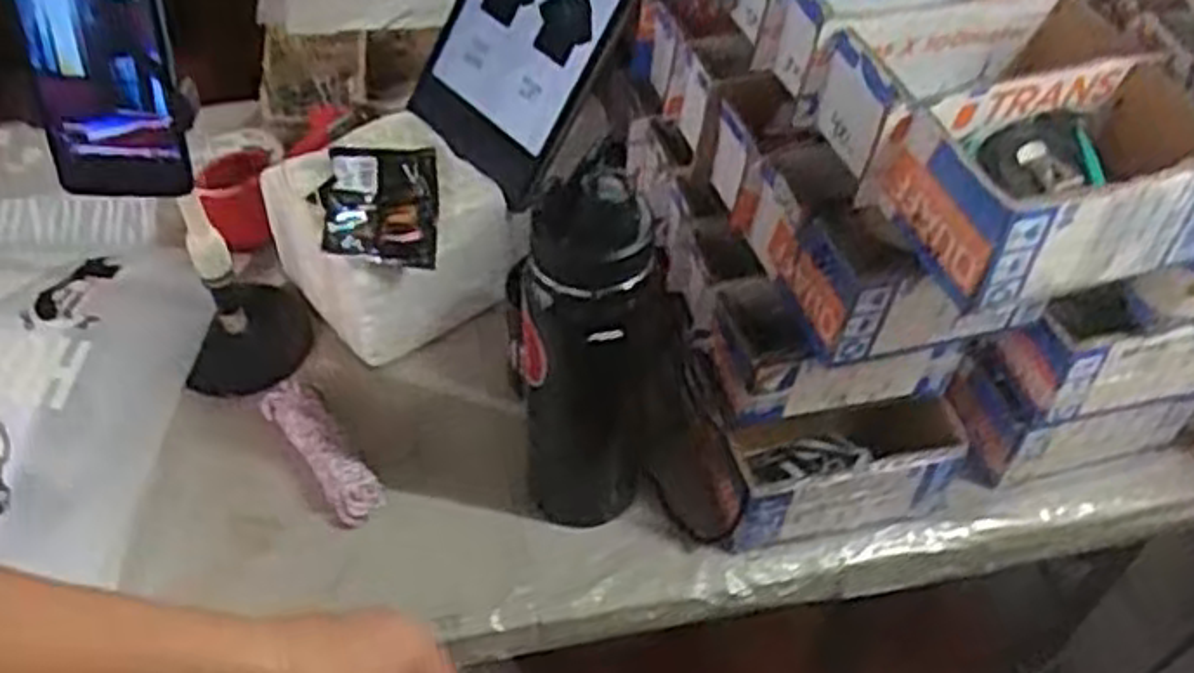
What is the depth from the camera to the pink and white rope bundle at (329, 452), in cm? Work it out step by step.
Edge pixels: (277, 385), (369, 515)
True size parallel to the image plane ≈ 11.4 cm
Size in pixels = sqrt((369 - 277)^2 + (515 - 385)^2) = 159 px
Focal length ≈ 1070 px
Distance = focal length * true size / size in pixels = 1070 * 11.4 / 159 = 76.7 cm
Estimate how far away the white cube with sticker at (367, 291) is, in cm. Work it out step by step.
Edge pixels: (298, 288), (490, 179)
True size parallel to the image plane ≈ 17.3 cm
Size in pixels = sqrt((490 - 298)^2 + (288 - 179)^2) = 221 px
Distance = focal length * true size / size in pixels = 1070 * 17.3 / 221 = 83.8 cm
